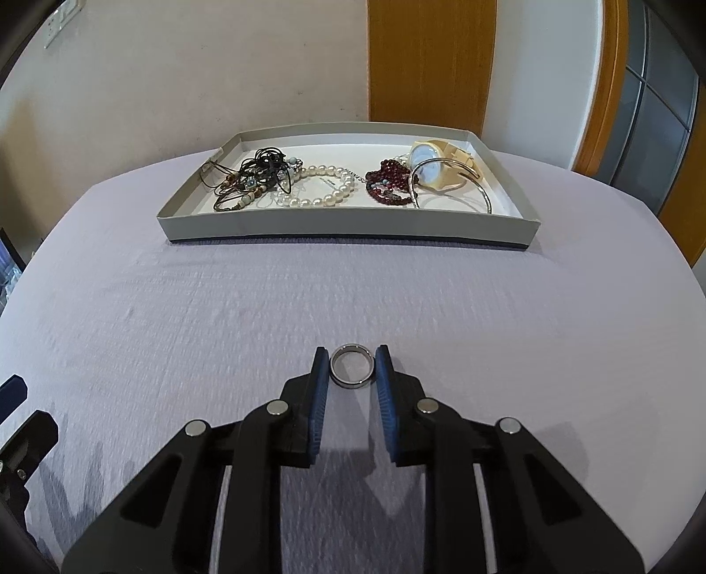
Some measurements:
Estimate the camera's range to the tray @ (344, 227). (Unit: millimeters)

about 178 mm

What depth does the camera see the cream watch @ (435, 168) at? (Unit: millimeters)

about 208 mm

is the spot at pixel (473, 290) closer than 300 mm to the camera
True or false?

true

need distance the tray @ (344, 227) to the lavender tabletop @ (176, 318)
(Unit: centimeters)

about 12.6 cm

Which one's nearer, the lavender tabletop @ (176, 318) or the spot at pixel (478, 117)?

the lavender tabletop @ (176, 318)

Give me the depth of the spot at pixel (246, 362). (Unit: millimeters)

about 130 mm

